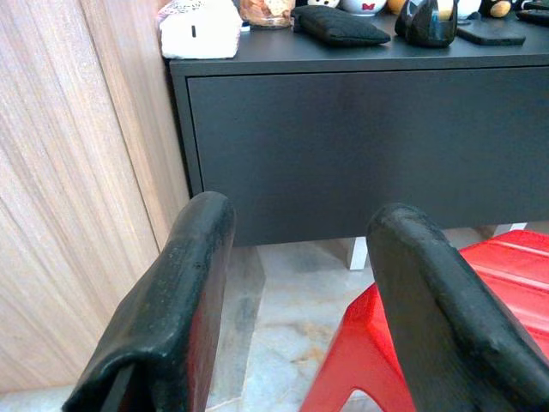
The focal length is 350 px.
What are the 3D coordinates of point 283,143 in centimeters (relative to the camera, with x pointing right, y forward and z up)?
(0.8, 55.6, 9.3)

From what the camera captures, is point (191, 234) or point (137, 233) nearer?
point (191, 234)

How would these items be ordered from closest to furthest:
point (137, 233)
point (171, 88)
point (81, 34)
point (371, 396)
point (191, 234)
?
point (191, 234) < point (81, 34) < point (371, 396) < point (137, 233) < point (171, 88)

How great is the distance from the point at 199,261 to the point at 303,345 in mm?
767

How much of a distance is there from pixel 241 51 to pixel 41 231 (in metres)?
0.356

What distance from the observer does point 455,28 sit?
21.22 inches

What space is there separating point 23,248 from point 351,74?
47.9cm

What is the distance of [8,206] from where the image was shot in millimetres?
366

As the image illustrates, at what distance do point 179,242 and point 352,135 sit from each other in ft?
1.721

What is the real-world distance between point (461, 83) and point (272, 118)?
11.75 inches

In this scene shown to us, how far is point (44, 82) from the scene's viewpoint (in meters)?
0.295

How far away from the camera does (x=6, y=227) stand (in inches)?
15.04

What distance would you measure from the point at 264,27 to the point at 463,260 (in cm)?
66.8

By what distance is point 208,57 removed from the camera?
0.474 metres

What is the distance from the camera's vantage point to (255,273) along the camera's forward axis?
935 millimetres

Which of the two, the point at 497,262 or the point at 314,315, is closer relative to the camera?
the point at 497,262

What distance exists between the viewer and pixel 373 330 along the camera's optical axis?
0.294m

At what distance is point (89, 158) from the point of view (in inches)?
13.51

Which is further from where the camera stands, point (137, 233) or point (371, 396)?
point (137, 233)

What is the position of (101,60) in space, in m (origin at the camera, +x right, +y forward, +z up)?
(-0.148, 0.291, 0.119)

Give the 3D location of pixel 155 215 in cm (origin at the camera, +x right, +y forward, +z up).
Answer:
(-14.1, 39.9, -1.5)

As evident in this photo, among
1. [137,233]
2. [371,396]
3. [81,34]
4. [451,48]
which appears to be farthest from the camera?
[451,48]

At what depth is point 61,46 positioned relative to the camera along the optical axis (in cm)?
27.9
